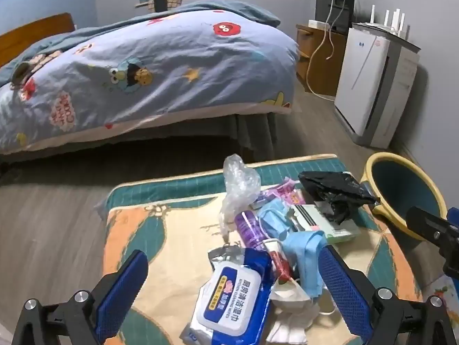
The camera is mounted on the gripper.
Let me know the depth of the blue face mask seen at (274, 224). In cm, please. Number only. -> 30.7
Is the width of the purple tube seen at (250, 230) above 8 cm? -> Nope
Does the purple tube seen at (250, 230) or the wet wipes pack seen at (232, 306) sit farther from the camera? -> purple tube
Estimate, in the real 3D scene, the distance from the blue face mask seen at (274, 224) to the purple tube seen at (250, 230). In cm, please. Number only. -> 3.8
